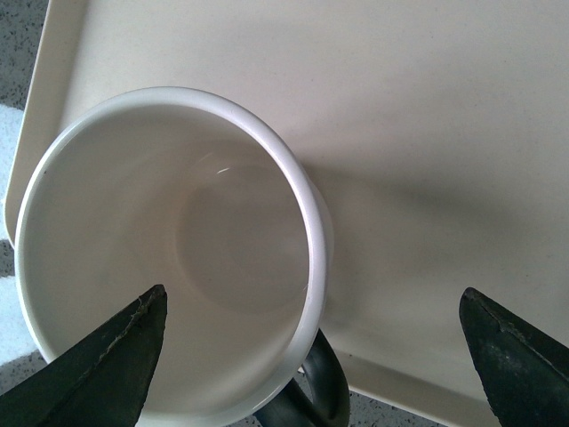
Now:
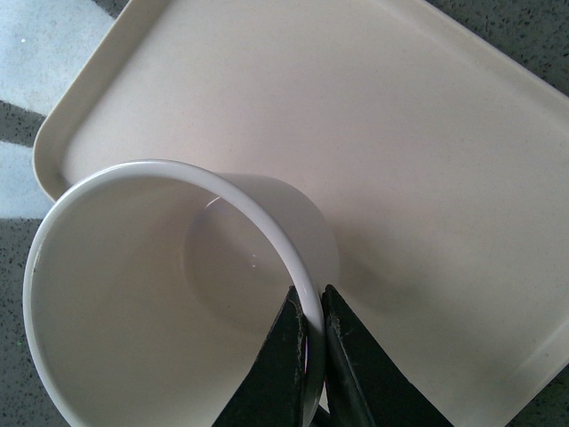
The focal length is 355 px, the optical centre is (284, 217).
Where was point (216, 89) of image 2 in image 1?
[163, 84]
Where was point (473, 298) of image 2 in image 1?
[531, 164]
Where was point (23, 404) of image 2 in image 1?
out of view
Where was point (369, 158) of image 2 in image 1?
[349, 75]
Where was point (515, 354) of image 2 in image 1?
out of view
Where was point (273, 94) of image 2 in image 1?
[222, 61]
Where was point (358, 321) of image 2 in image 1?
on the gripper
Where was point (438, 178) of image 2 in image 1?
[430, 59]
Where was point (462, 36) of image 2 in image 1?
out of view
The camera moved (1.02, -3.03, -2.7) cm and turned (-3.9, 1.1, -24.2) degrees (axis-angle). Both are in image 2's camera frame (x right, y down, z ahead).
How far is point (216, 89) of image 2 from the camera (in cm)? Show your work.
In image 1: (163, 84)
Lens distortion: small
With the camera's turn undone = (163, 84) rotated by (3.9, -1.1, 24.2) degrees = (224, 14)
Parallax in y = 14 - 89 = -75 px
Pixels from centre = 14 - 217 = -203 px
Depth = (focal length * move down - pixels from centre * move ahead) / parallax = (355 * (-3.03) - (-203) * (-2.7)) / (-75) = (-1075.65 - 548.1) / (-75) = -1623.75 / (-75) = 21.6 cm
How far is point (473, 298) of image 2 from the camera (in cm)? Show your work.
In image 1: (531, 164)
Lens distortion: small
With the camera's turn undone = (531, 164) rotated by (3.9, -1.1, 24.2) degrees = (527, 245)
Parallax in x = 527 - 473 = 54 px
Pixels from centre = 527 - 284 = 243 px
Depth = (focal length * move right - pixels from centre * move ahead) / parallax = (355 * 1.02 - 243 * (-2.7)) / 54 = (362.1 - (-656.1)) / 54 = 1018.2 / 54 = 18.9 cm
